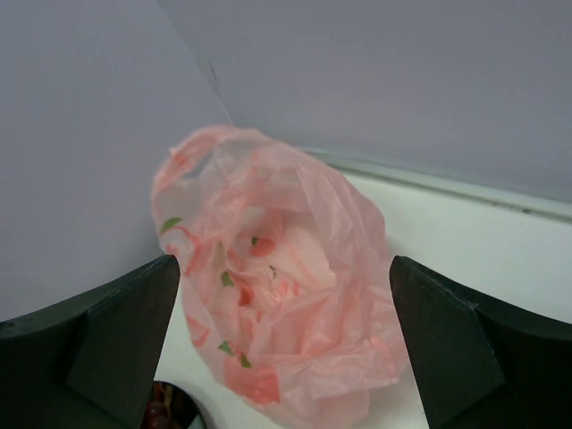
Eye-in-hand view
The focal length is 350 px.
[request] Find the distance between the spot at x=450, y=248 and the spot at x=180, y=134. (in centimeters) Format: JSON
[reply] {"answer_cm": 48.1}
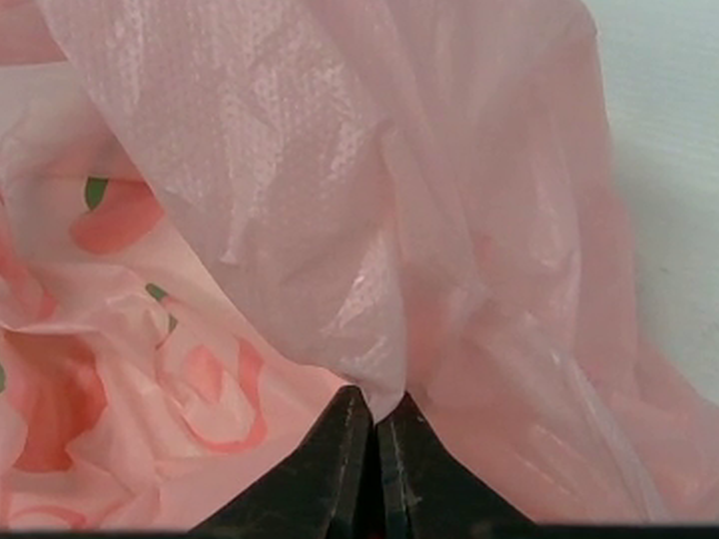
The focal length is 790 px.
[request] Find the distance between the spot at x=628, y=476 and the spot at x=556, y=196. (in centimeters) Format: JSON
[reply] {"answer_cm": 6.3}
